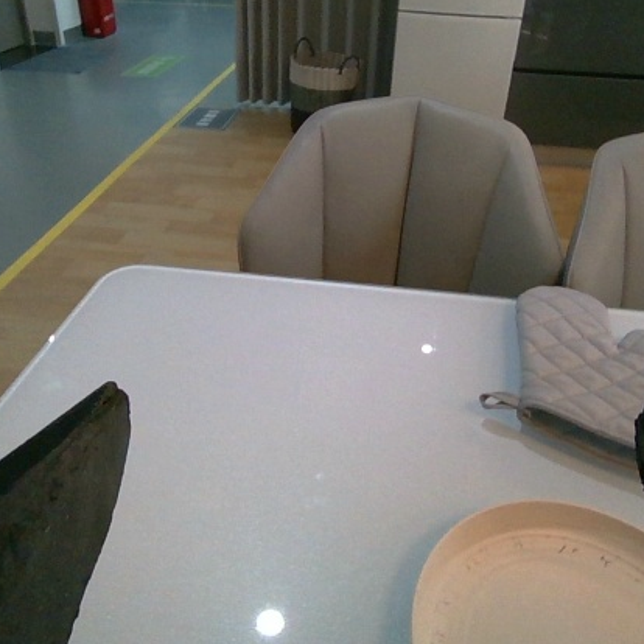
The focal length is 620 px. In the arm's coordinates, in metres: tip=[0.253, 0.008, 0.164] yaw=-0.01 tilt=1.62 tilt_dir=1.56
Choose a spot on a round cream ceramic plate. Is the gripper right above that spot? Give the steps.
Round cream ceramic plate: pixel (557, 582)
Spot straight below the gripper: below the picture
Offset right in the picture ~ 0.168 m
Offset up in the picture ~ 0.206 m
Picture right, in the arm's axes = (cos(yaw), sin(yaw)) = (cos(-0.01), sin(-0.01)) = (1.000, -0.010)
Picture up, in the arm's axes = (-sin(yaw), cos(yaw)) = (0.010, 1.000)
Move = offset right * picture right + offset up * picture up = 0.168 * (1.000, -0.010) + 0.206 * (0.010, 1.000) = (0.170, 0.204) m
Goal = tip + move = (0.253, 0.008) + (0.170, 0.204) = (0.423, 0.212) m
Distance to move = sqrt(0.170**2 + 0.204**2) = 0.266 m
Lined up (within 0.02 m)? 0.266 >= 0.02, so no
